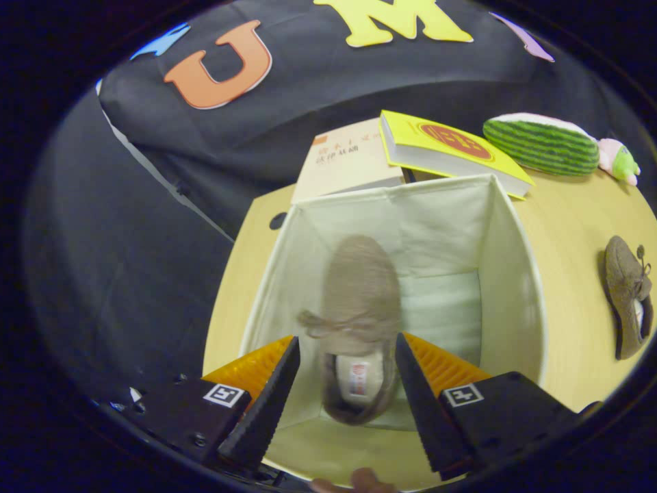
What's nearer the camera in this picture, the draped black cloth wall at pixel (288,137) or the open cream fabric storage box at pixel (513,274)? The open cream fabric storage box
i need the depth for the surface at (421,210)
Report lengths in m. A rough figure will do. 0.19 m
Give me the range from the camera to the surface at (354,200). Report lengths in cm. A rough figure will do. 20 cm
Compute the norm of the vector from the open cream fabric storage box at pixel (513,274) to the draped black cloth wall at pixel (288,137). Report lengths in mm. 602 mm
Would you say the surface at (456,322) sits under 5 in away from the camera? No
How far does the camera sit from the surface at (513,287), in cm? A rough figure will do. 12 cm
